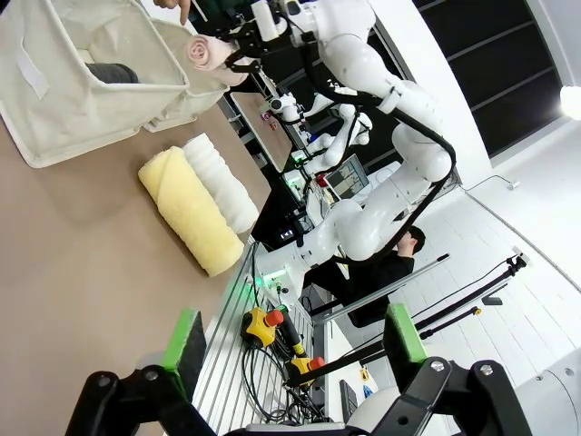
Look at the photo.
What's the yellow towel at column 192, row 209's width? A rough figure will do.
84 mm.
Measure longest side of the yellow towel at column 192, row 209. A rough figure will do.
213 mm.
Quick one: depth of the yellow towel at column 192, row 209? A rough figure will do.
490 mm.
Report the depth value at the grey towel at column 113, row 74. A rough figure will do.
407 mm.
